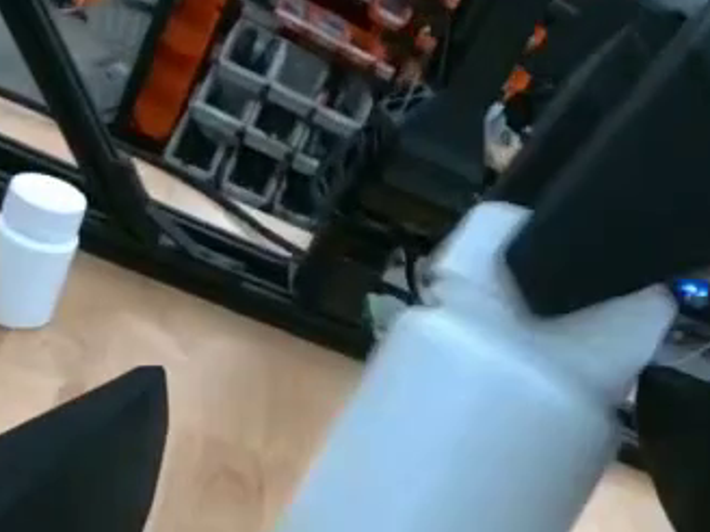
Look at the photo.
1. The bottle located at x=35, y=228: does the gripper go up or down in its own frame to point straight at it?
down
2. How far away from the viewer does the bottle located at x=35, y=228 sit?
32.7 centimetres
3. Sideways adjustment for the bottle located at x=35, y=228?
14.9 centimetres to the left
